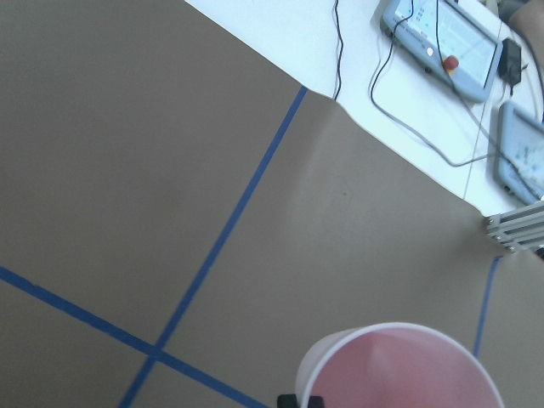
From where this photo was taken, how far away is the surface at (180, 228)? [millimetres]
437 millimetres
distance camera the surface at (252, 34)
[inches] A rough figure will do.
28 inches
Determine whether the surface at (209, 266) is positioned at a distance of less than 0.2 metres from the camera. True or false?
False
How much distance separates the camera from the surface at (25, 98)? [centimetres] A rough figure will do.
41 centimetres
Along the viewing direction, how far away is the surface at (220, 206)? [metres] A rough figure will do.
0.46 metres
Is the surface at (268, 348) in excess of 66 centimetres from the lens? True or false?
False
